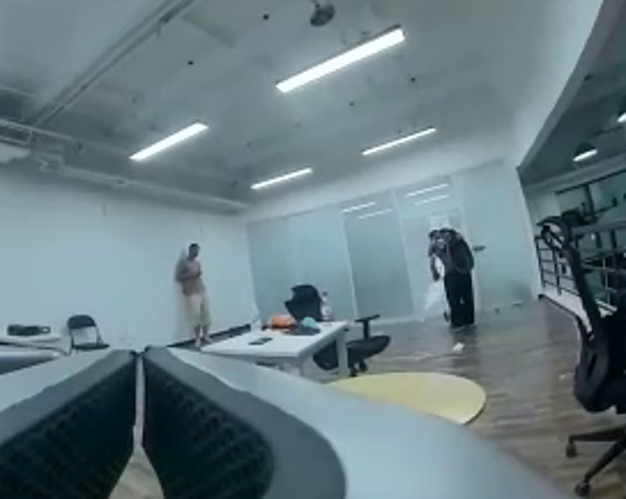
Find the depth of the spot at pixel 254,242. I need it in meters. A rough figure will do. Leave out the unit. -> 8.1
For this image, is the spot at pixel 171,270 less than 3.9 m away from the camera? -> No.
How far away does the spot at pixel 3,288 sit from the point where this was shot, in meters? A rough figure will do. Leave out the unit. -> 3.1
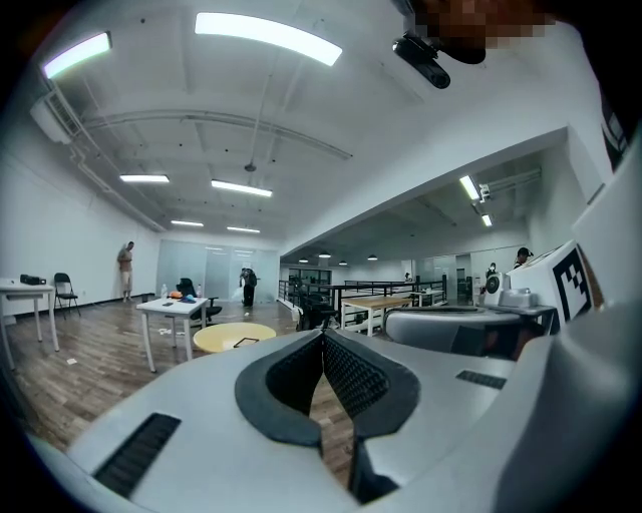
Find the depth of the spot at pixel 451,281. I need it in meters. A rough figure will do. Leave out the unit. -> 5.9
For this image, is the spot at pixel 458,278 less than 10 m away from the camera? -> Yes.
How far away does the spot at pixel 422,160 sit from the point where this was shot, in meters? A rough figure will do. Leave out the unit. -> 1.4
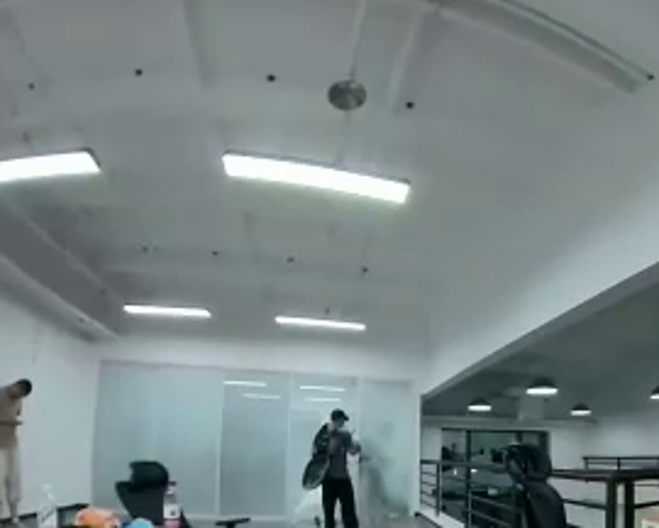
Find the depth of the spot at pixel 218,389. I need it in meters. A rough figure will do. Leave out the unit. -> 6.2
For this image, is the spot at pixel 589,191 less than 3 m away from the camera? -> Yes.
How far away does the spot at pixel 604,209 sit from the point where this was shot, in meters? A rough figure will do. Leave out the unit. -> 2.1
